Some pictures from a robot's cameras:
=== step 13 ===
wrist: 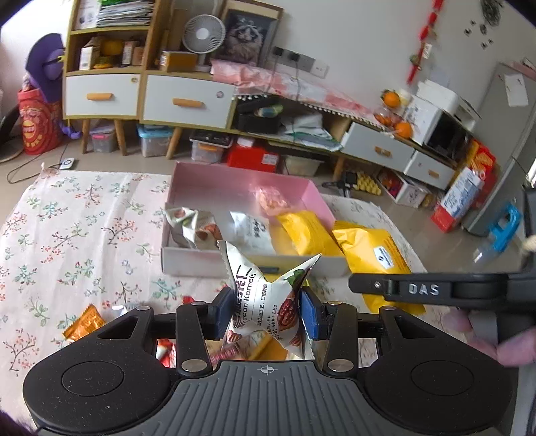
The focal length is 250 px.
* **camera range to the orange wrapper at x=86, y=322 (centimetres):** 19
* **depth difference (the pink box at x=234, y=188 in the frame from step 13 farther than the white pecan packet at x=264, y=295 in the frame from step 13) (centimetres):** 30
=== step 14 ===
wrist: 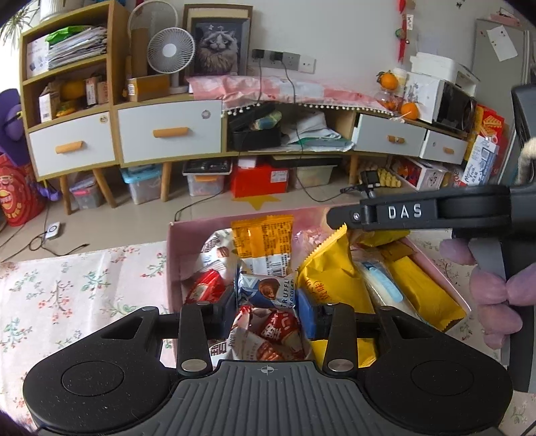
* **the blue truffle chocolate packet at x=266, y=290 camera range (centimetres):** 14
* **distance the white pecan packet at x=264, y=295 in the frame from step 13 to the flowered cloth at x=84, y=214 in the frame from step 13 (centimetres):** 32
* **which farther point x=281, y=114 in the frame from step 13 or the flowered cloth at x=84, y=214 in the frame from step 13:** point x=281, y=114 in the frame from step 13
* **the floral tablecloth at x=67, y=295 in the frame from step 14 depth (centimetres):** 19
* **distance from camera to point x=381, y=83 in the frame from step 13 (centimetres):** 114
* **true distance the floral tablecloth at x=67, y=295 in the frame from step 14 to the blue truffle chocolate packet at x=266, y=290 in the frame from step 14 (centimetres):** 22
